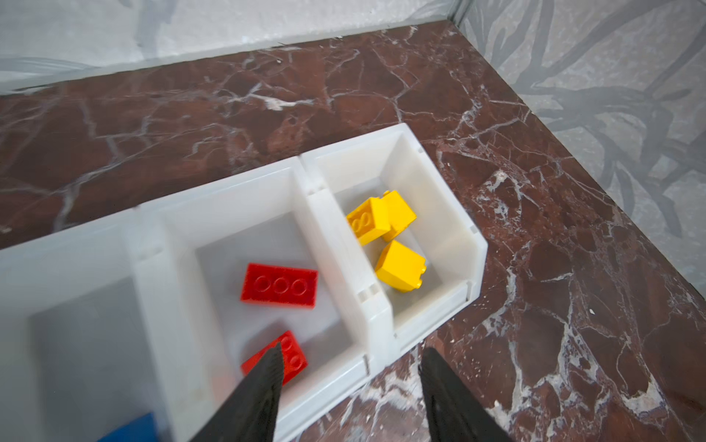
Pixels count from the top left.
<question>Seen from the wrist camera, is moving the red lego seen at (273, 286) toward the yellow lego seen at (400, 267) a move to the right or to the left?</question>
<answer>right</answer>
<question>Does the yellow lego seen at (400, 267) measure wider than 23 millimeters?</question>
<answer>yes</answer>
